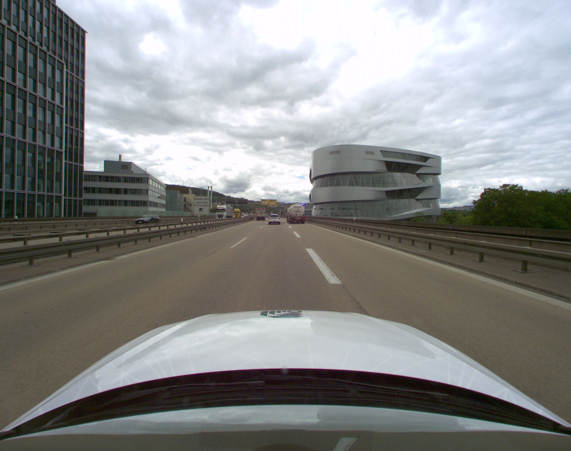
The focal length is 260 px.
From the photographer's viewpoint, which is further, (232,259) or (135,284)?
(232,259)

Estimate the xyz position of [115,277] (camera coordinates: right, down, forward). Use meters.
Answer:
(-4.27, 1.28, 6.35)

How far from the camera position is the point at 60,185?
47.6 metres

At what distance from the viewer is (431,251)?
9.85 metres

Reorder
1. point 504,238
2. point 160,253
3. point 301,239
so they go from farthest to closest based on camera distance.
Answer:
point 301,239, point 160,253, point 504,238

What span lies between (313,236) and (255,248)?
699cm

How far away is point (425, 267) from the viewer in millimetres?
7416

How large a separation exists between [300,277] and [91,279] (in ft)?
16.8

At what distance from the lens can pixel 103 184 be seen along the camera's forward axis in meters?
76.3

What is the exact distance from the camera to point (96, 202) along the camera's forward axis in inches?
3007

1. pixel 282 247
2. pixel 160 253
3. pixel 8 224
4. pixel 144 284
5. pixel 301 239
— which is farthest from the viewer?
pixel 8 224

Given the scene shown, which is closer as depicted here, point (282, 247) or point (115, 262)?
point (115, 262)

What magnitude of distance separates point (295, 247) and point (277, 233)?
9423mm

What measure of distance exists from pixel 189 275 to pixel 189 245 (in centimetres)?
709

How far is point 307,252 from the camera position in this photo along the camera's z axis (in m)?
10.5

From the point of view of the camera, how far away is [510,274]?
624 cm

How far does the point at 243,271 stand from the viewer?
7.05 metres

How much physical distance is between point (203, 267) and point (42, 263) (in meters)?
4.98

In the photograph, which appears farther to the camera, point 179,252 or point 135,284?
point 179,252

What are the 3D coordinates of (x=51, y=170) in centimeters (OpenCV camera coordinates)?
(-4356, -1001, 4575)

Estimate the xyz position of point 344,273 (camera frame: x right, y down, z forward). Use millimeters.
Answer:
(1524, 1228, 6823)

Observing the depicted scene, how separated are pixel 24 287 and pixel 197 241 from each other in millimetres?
9541

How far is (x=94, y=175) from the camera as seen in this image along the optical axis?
2974 inches
